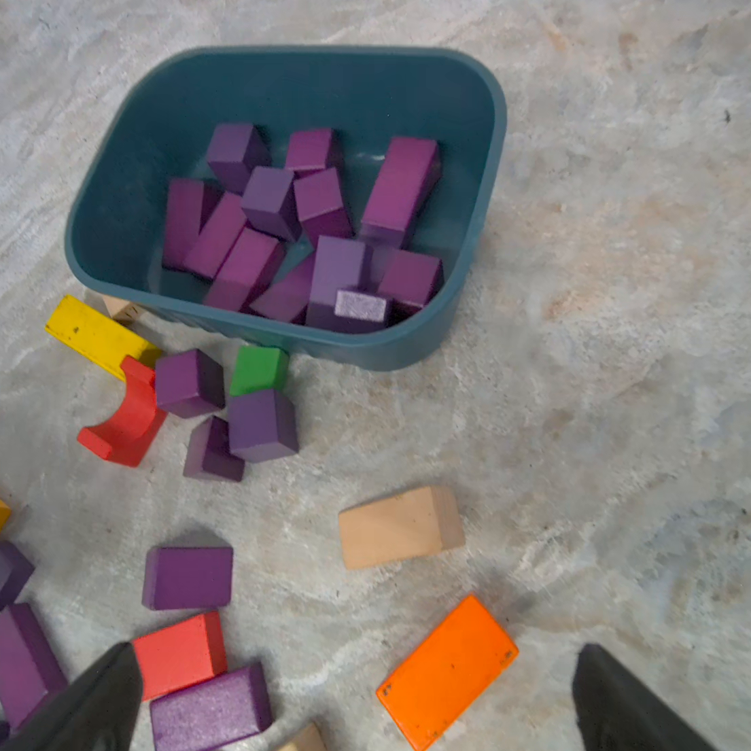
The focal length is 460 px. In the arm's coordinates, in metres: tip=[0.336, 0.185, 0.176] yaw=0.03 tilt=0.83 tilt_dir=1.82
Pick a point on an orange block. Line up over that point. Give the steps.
Orange block: pixel (448, 673)
Where the gripper would land: (439, 617)
Error right in the image ≈ 0.005 m
Error up in the image ≈ -0.020 m
Image right, in the arm's axes = (cos(yaw), sin(yaw)) = (cos(0.03), sin(0.03)) = (1.000, 0.030)
Image up, in the arm's axes = (-sin(yaw), cos(yaw)) = (-0.030, 1.000)
Move = error right · image right + error up · image up = 0.005 · (1.000, 0.030) + (-0.020) · (-0.030, 1.000) = (0.006, -0.020) m
Goal = tip + move = (0.336, 0.185) + (0.006, -0.020) = (0.342, 0.165) m
Distance to move = √(0.006² + (-0.020)²) = 0.021 m
Lined up already (within 0.02 m)? 0.021 ≥ 0.02, so no
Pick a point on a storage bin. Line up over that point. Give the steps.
Storage bin: pixel (278, 66)
Where the gripper would land: (439, 617)
Error right in the image ≈ -0.075 m
Error up in the image ≈ 0.287 m
Image right, in the arm's axes = (cos(yaw), sin(yaw)) = (cos(0.03), sin(0.03)) = (1.000, 0.030)
Image up, in the arm's axes = (-sin(yaw), cos(yaw)) = (-0.030, 1.000)
Move = error right · image right + error up · image up = -0.075 · (1.000, 0.030) + 0.287 · (-0.030, 1.000) = (-0.084, 0.285) m
Goal = tip + move = (0.336, 0.185) + (-0.084, 0.285) = (0.252, 0.470) m
Distance to move = √((-0.084)² + 0.285²) = 0.297 m
Lined up already (within 0.02 m)? 0.297 ≥ 0.02, so no
